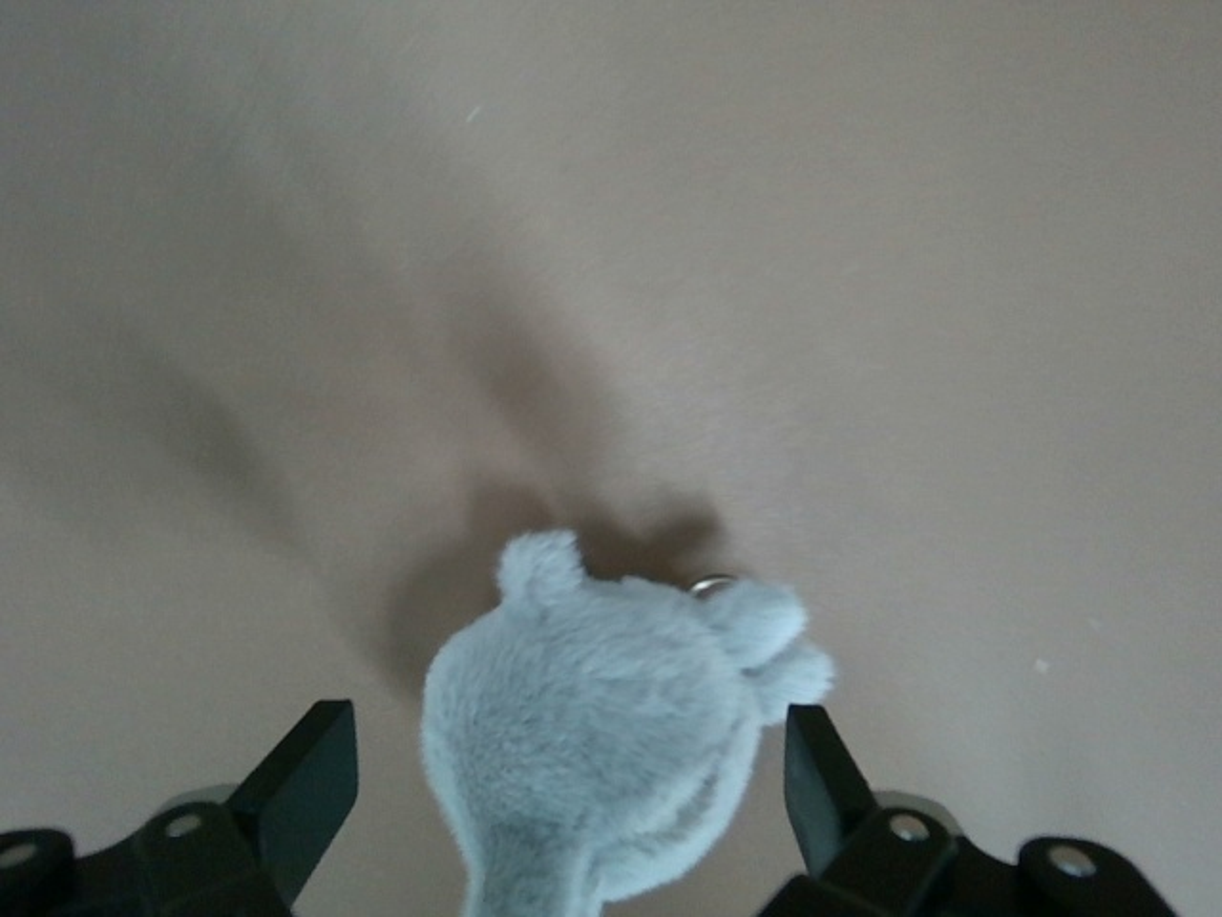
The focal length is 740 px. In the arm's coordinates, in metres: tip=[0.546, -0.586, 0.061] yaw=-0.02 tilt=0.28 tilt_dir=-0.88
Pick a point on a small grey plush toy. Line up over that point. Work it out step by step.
Small grey plush toy: at (596, 711)
Where the gripper would land: (570, 746)
Error right in the picture ≈ 0.007 m
Error up in the picture ≈ 0.006 m
Picture right, in the arm's axes = (cos(yaw), sin(yaw)) = (cos(-0.02), sin(-0.02)) = (1.000, -0.020)
Picture up, in the arm's axes = (-sin(yaw), cos(yaw)) = (0.020, 1.000)
Move = error right × picture right + error up × picture up = 0.007 × (1.000, -0.020) + 0.006 × (0.020, 1.000) = (0.007, 0.006) m
Target = tip + move = (0.546, -0.586) + (0.007, 0.006) = (0.553, -0.580) m
Length of the move = √(0.007² + 0.006²) = 0.009 m
Lined up before the move (within 0.02 m)? 0.009 < 0.02, so yes
